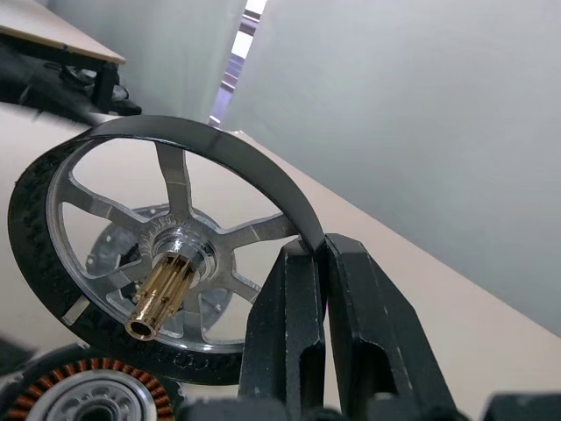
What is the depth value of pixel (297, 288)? The depth is 0.072 m.
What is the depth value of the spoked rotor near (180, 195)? The depth is 0.100 m.
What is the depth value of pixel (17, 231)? The depth is 0.110 m.
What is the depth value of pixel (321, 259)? The depth is 0.087 m.
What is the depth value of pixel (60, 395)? The depth is 0.170 m.
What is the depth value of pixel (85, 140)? The depth is 0.086 m.
